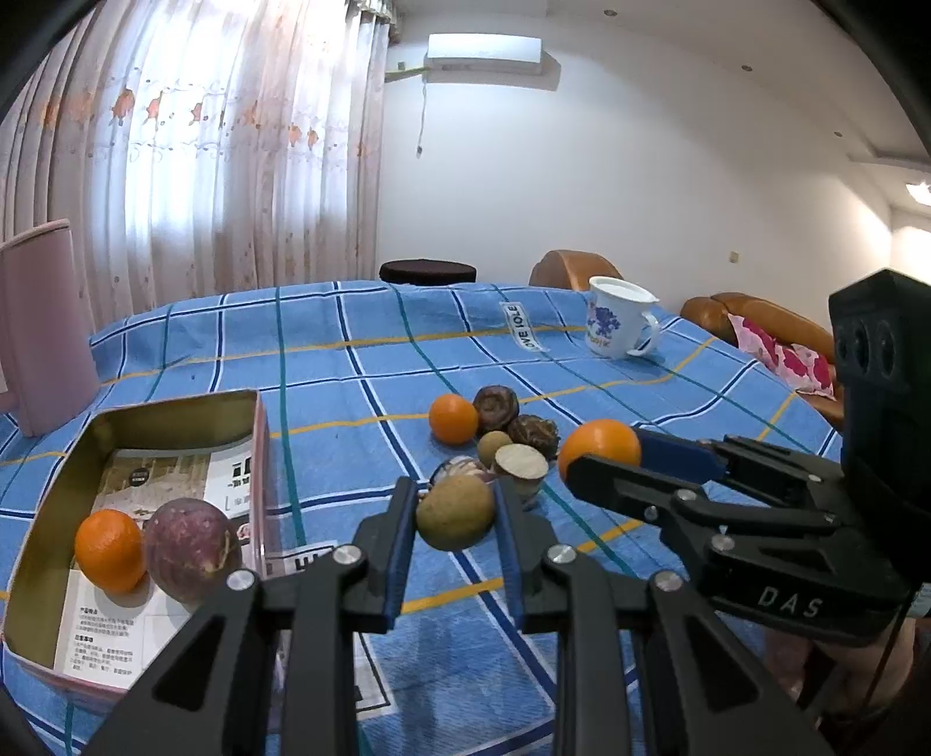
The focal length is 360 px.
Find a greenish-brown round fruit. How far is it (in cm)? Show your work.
Position in the image: (457, 510)
Endpoints: (430, 545), (482, 482)
Apparent size = sqrt((482 - 430)**2 + (545 - 482)**2) = 82 px
Physical size ~ 2.6 cm
Depth = focal length * physical size / apparent size = 360 * 2.6 / 82 = 11.4 cm
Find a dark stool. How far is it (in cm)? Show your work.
Position in the image: (399, 271)
Endpoints: (379, 272), (476, 272)
Apparent size = 476 - 379 = 97 px
Physical size ~ 58.5 cm
Depth = focal length * physical size / apparent size = 360 * 58.5 / 97 = 217.1 cm
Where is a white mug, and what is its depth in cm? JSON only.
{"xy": [618, 305], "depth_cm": 42.3}
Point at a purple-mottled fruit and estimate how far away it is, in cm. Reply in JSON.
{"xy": [192, 544], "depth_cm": 10.7}
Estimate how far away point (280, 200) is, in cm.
129.7
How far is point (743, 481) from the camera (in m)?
0.123
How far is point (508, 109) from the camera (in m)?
1.887
